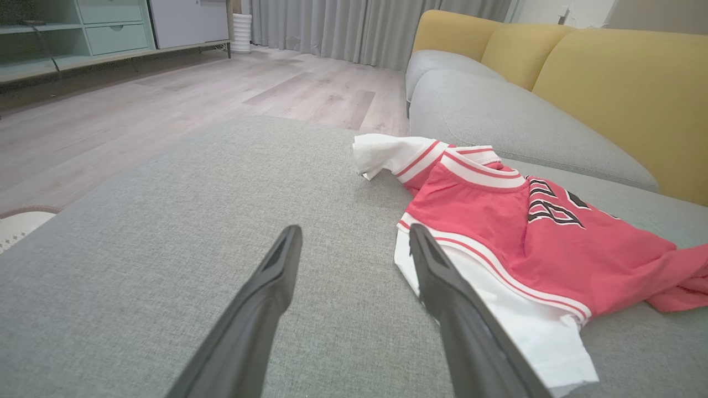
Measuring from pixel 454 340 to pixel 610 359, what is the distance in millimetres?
201

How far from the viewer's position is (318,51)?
11.369 ft

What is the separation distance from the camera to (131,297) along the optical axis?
0.581 feet

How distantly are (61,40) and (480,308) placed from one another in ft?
7.185

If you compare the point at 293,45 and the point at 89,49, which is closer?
the point at 89,49

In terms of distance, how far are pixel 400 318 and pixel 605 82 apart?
4.101ft

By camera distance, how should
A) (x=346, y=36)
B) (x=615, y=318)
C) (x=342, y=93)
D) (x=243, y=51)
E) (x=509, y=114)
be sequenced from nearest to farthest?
(x=615, y=318) → (x=509, y=114) → (x=342, y=93) → (x=243, y=51) → (x=346, y=36)

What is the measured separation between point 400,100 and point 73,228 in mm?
2212

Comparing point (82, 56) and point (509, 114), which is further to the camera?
point (82, 56)

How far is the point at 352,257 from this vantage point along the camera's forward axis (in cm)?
22.0

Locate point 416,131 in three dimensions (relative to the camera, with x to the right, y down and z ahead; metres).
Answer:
(0.230, -0.292, 0.998)

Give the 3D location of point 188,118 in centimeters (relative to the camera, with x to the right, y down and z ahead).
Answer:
(-82.2, -46.0, 131.8)

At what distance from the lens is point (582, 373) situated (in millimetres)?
152

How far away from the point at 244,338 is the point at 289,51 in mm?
4029

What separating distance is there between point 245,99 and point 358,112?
0.704 metres

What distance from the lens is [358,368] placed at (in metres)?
0.161

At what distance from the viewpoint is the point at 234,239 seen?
0.729 ft

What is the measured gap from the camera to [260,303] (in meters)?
0.071

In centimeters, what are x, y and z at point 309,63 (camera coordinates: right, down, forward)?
(-48.8, -161.9, 293.6)

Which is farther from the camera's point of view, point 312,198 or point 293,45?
point 293,45

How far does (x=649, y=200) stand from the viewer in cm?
38.5

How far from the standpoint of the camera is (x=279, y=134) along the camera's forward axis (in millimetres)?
407

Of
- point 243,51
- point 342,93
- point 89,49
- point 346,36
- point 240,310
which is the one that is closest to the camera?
point 240,310
